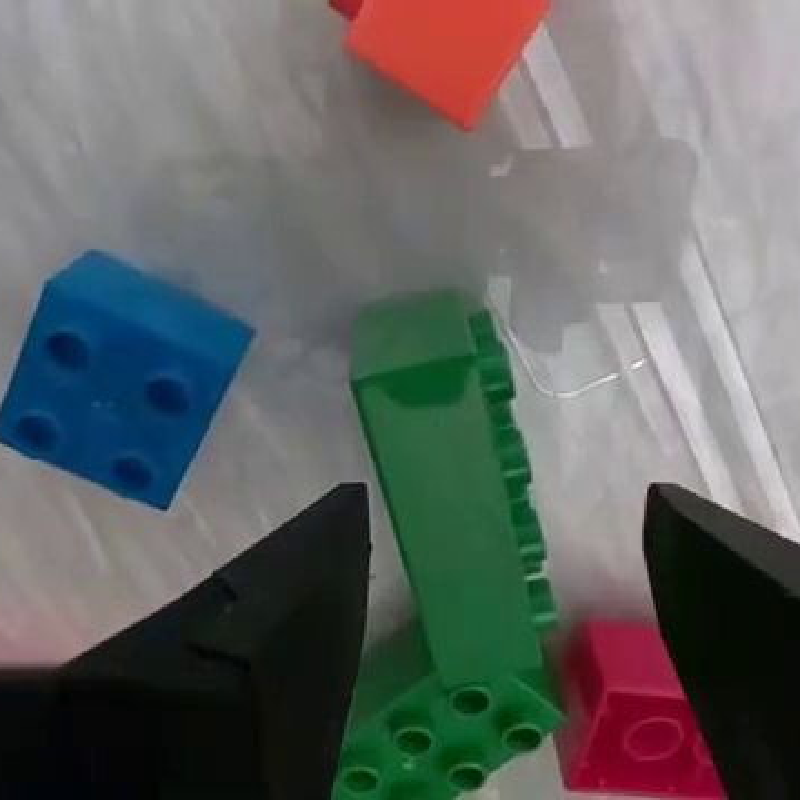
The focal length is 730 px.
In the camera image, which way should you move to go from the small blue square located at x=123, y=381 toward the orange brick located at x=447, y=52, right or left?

Right

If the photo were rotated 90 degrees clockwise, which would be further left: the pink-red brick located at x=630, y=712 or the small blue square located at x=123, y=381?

The pink-red brick

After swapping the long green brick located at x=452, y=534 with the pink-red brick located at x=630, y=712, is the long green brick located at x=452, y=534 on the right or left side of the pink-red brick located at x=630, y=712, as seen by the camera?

Right

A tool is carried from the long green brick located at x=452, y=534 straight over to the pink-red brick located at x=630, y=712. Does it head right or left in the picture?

Right

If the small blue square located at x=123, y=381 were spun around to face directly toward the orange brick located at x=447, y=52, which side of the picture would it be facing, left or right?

Right

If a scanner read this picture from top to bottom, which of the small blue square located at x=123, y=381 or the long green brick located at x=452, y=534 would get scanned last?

The long green brick

